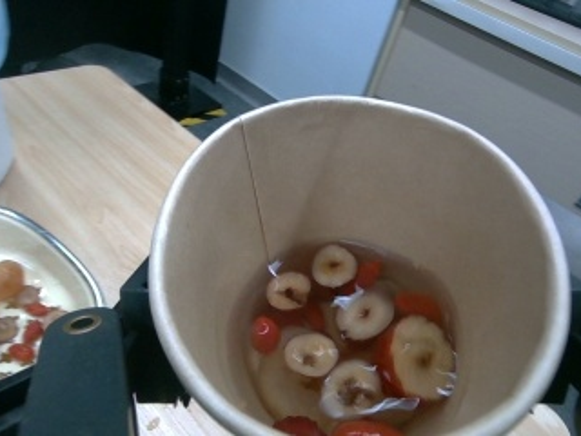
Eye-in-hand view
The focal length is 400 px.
z offset the point at (x=144, y=20) from the point at (x=59, y=198) (centimeters) = 122.2
the point at (x=209, y=133) vs the point at (x=71, y=80) depth delta (centimeters) = 103.6
camera-to-point at (x=24, y=49) distance (centimeters) = 146.8
closer: the point at (x=102, y=178) or the point at (x=389, y=160) = point at (x=389, y=160)
